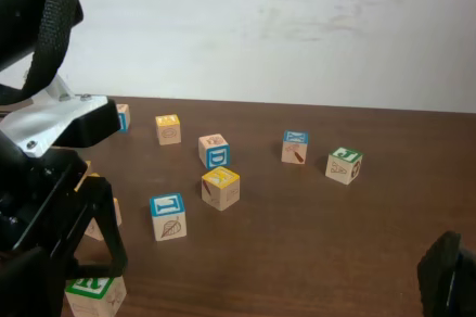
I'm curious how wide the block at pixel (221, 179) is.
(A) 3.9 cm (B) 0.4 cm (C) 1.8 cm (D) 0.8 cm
A
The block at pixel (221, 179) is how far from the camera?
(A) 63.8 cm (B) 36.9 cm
B
